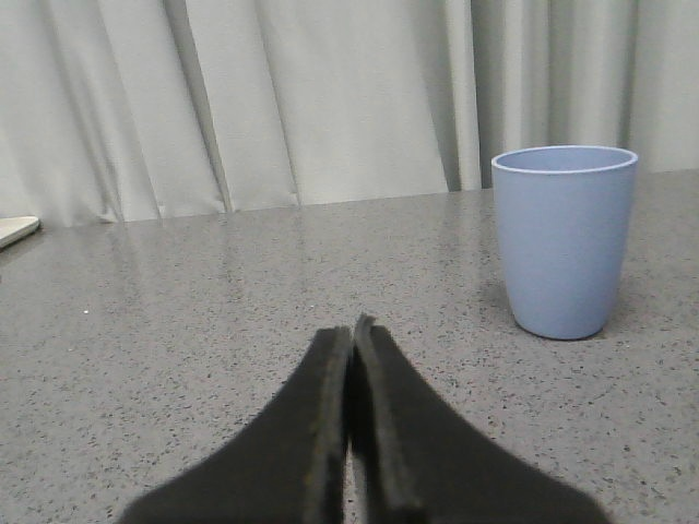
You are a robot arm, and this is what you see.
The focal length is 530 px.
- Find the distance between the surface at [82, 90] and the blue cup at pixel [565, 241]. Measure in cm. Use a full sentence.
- The distance separating the surface at [82, 90] and the blue cup at pixel [565, 241] is roughly 58.4 cm.
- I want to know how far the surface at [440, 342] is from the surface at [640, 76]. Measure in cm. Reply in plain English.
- Straight-line distance, the surface at [440, 342] to the surface at [640, 76]: 53.5 cm.
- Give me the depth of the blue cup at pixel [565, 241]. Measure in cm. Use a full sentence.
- The distance from the camera to the blue cup at pixel [565, 241] comes out to 29.3 cm.
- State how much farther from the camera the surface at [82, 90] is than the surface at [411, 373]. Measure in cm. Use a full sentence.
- Along the viewing axis, the surface at [82, 90] lies beyond the surface at [411, 373] by 54.6 cm.
